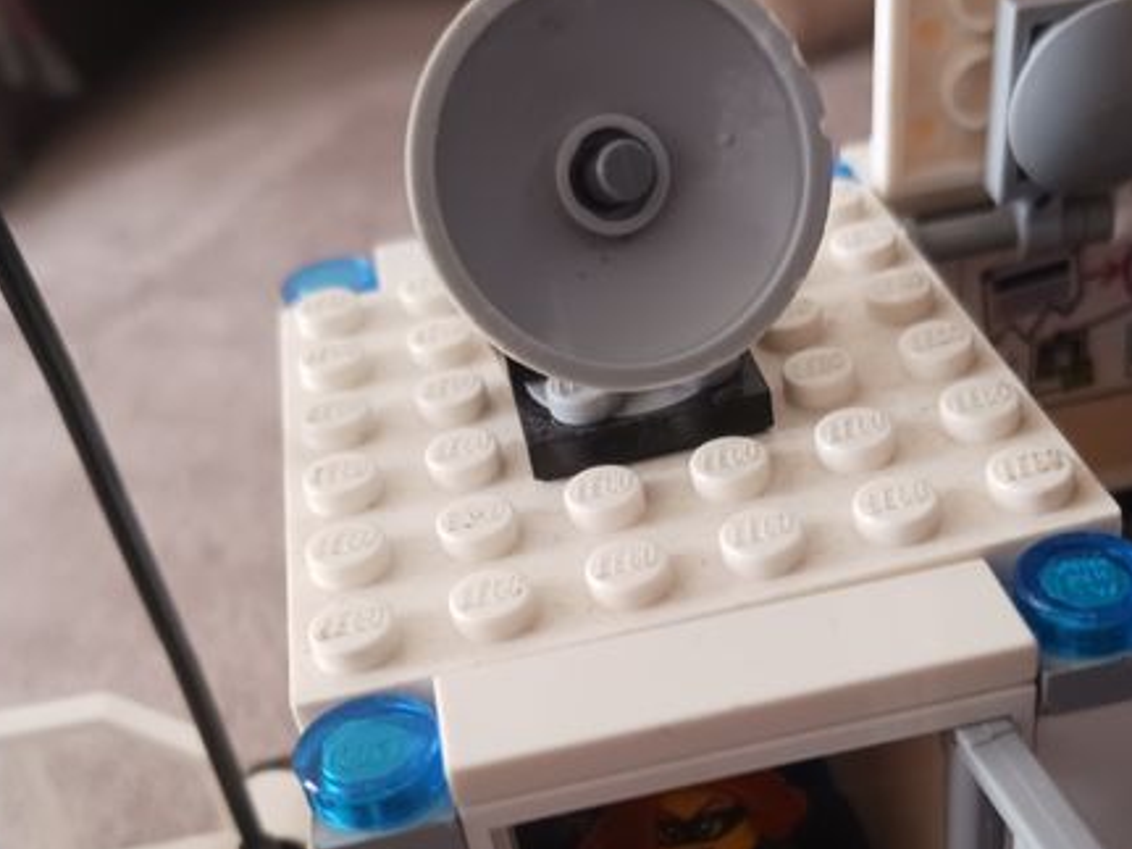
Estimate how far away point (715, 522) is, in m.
0.098
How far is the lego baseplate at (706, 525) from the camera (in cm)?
10.0
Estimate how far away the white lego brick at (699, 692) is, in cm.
7.9
